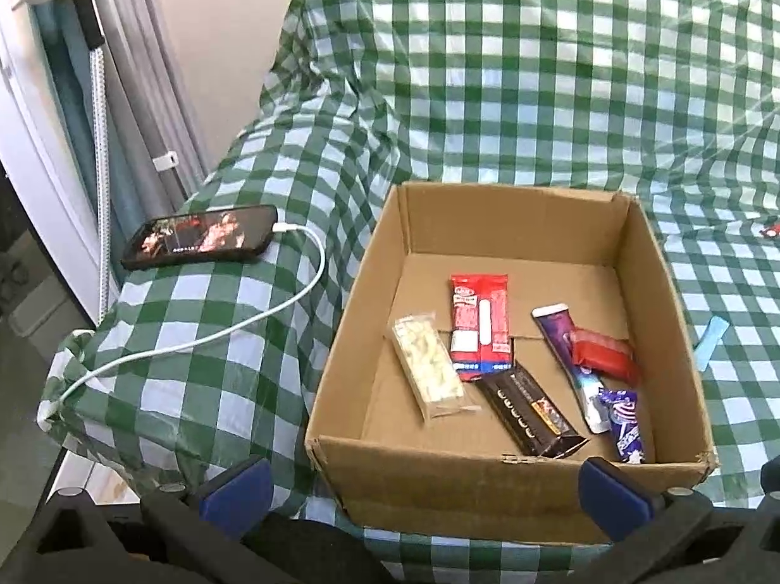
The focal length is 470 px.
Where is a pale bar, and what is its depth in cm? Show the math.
Position in the image: (428, 368)
Edges: (407, 377), (450, 359)
Size in pixels = √((450 - 407)² + (377 - 359)²) = 47 px
Real size ≈ 4.3 cm
Depth = focal length · real size / size in pixels = 470 · 4.3 / 47 = 43.0 cm
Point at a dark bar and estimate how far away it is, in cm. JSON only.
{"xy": [531, 418], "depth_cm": 39.0}
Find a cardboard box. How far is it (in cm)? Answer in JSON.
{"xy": [506, 468], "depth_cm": 28.2}
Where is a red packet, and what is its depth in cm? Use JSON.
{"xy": [482, 329], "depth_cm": 46.9}
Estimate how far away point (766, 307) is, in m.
0.508
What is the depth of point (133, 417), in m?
0.279
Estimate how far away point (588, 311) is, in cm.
49.4
